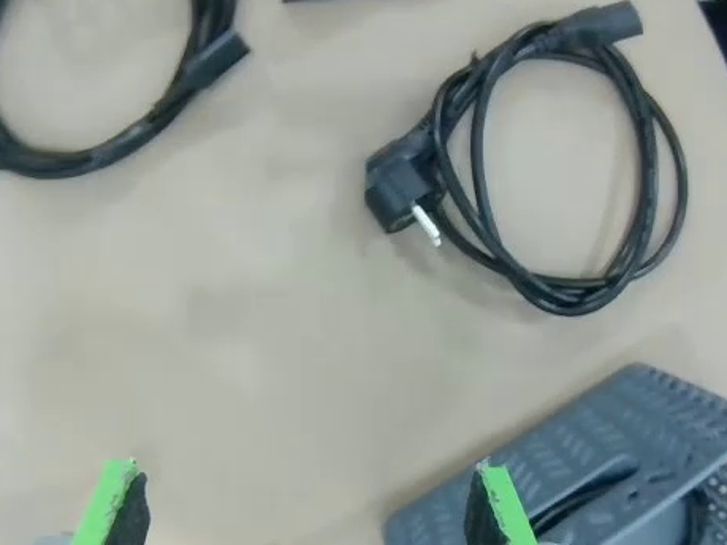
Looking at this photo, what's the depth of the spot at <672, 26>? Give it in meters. 0.299 m
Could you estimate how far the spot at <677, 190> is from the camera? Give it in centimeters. 31.4 cm
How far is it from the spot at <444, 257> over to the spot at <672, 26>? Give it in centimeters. 20.7 cm
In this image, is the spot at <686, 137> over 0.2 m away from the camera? yes
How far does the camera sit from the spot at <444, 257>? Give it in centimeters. 30.8 cm
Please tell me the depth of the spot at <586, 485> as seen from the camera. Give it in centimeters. 25.8 cm
